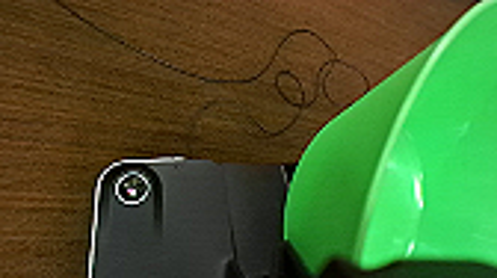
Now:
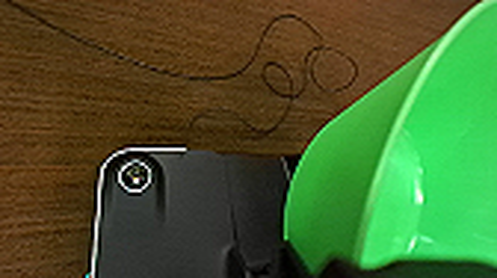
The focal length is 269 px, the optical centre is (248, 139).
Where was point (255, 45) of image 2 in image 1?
[271, 55]
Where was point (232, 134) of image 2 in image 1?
[240, 136]
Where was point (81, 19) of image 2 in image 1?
[109, 15]
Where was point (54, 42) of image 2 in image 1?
[82, 34]
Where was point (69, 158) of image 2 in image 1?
[83, 142]
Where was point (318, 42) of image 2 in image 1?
[331, 58]
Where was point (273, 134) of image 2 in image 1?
[279, 138]
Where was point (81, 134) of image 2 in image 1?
[97, 121]
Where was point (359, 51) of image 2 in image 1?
[372, 70]
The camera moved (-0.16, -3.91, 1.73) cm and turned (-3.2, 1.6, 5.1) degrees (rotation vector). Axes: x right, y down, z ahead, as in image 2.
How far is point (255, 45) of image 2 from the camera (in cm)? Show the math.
Match in image 1: (271, 55)
Lens distortion: small
Without the rotation = (271, 55) rotated by (3.2, -1.6, -5.1) degrees = (255, 37)
Shift in y = 37 - 45 = -8 px, too small to triangulate
Depth ≈ 107.5 cm
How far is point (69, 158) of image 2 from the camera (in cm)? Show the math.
Match in image 1: (83, 142)
Lens distortion: small
Without the rotation = (83, 142) rotated by (3.2, -1.6, -5.1) degrees = (73, 142)
Shift in y = 142 - 158 = -16 px
Pixels from centre = 142 - 139 = 3 px
Depth = (focal length × move down - pixels from centre × move ahead) / shift = (269 × (-3.91) - 3 × 1.73) / (-16) = (-1051.79 - 5.19) / (-16) = -1056.98 / (-16) = 66.1 cm
